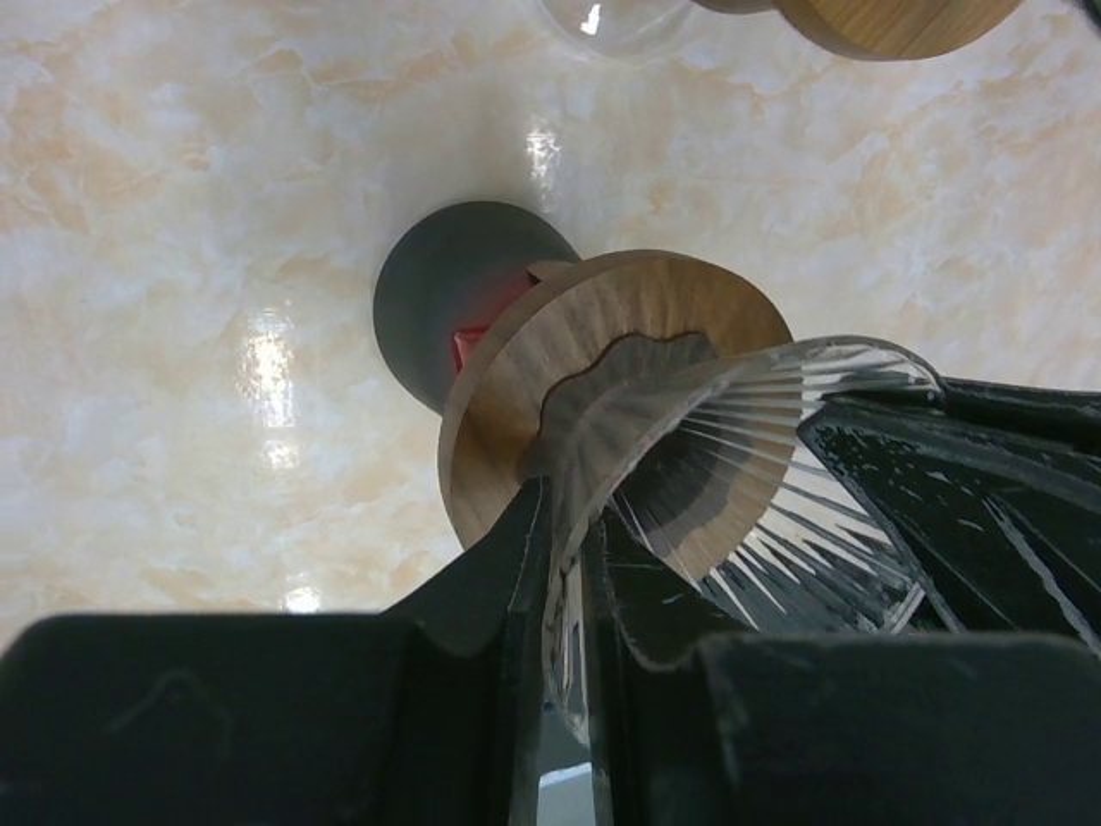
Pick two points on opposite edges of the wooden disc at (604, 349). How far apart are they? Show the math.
Actual span ~ 8.0 cm
Opposite edges: (439, 456), (728, 271)
Span in pixels = sqrt((728 - 439)**2 + (456 - 271)**2) = 343 px
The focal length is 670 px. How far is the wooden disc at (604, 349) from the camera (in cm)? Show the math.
Distance = focal length * actual span / span in pixels = 670 * 8.0 / 343 = 15.6 cm
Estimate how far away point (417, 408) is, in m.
0.297
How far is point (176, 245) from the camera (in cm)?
23.7
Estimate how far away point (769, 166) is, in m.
0.315
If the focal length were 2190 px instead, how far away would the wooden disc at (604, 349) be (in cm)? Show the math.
Distance = focal length * actual span / span in pixels = 2190 * 8.0 / 343 = 51.1 cm
